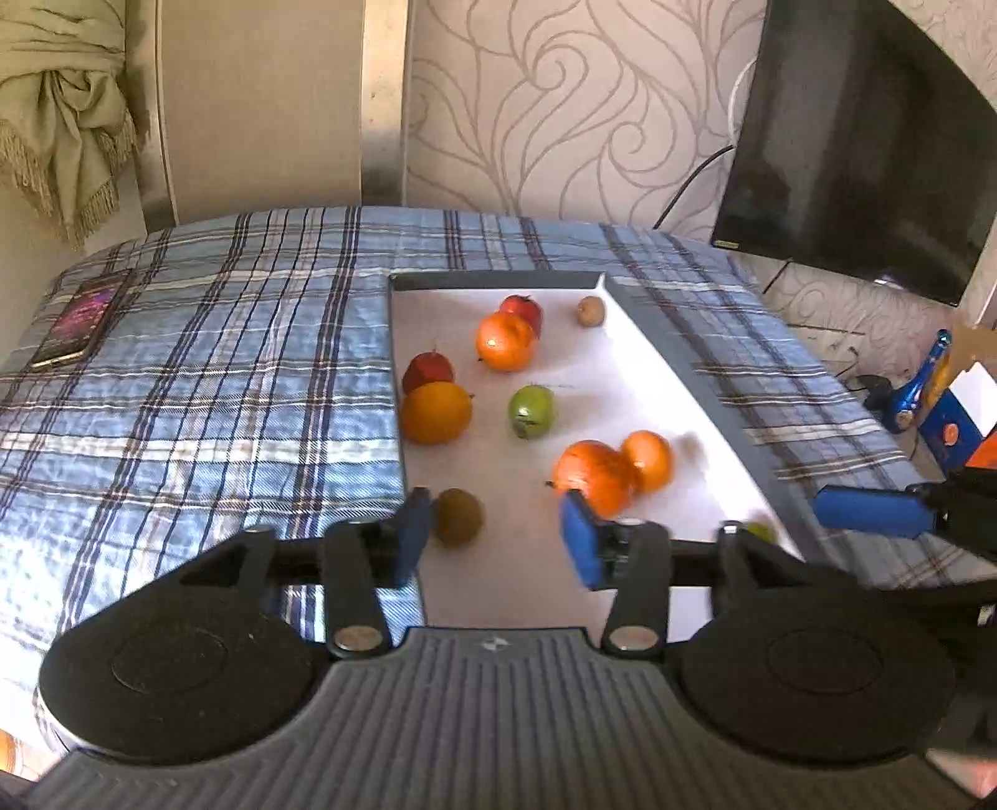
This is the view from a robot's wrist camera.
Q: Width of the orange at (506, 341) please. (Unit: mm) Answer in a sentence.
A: The physical width of the orange at (506, 341) comes out to 37 mm.
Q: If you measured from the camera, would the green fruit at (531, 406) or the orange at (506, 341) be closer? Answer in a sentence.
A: Measured from the camera, the closer of the green fruit at (531, 406) and the orange at (506, 341) is the green fruit.
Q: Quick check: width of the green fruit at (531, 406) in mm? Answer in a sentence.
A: The true width of the green fruit at (531, 406) is 25 mm.
